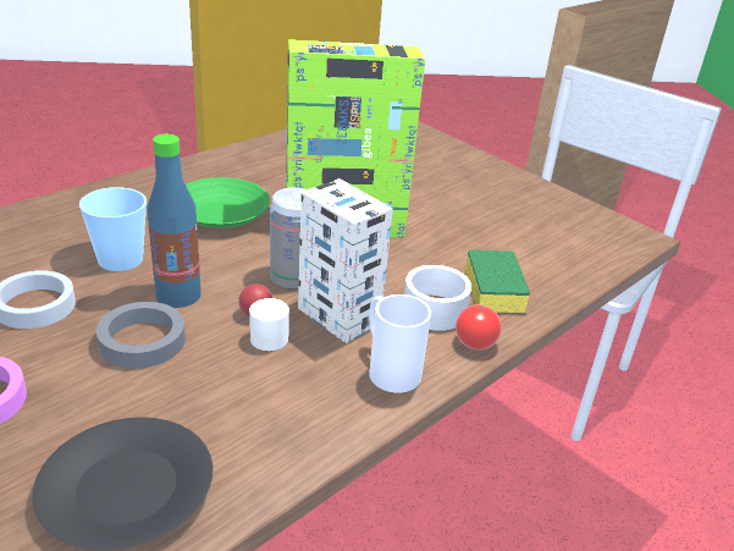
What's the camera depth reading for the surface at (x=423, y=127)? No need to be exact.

about 162 cm

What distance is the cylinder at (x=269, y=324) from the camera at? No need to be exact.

about 94 cm

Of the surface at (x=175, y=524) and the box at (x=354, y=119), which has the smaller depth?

the surface at (x=175, y=524)

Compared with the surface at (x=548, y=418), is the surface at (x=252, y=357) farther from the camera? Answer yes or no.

no

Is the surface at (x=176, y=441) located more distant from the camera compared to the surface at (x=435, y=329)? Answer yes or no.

no

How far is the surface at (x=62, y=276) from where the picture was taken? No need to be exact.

about 103 cm

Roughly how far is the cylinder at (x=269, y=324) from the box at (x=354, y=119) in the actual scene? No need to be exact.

about 34 cm

